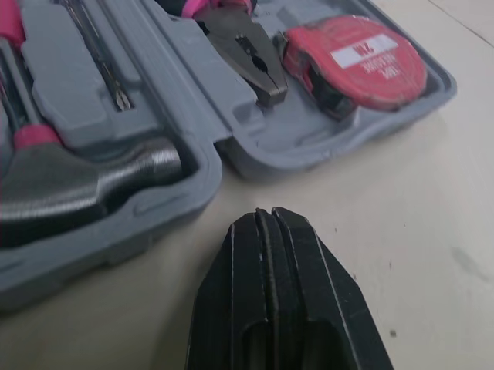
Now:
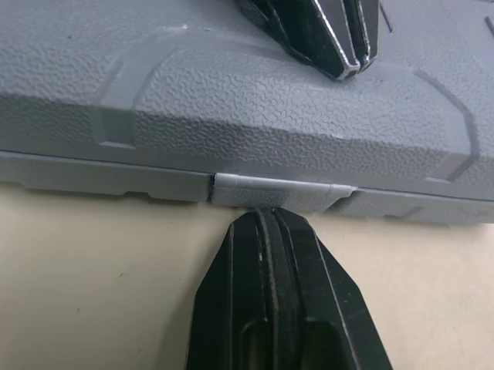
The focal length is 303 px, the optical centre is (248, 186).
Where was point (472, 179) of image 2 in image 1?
moved
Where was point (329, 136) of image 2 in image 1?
moved
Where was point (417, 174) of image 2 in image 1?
moved
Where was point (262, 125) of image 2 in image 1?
moved
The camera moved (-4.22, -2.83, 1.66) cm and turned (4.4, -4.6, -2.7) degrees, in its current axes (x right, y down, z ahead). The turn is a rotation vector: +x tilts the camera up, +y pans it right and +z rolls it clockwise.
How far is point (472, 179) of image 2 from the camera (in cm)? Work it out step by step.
In image 1: it moved, so can't triangulate
Depth ≈ 8.0 cm
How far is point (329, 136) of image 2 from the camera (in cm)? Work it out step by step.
In image 1: it moved, so can't triangulate
Depth ≈ 6.8 cm
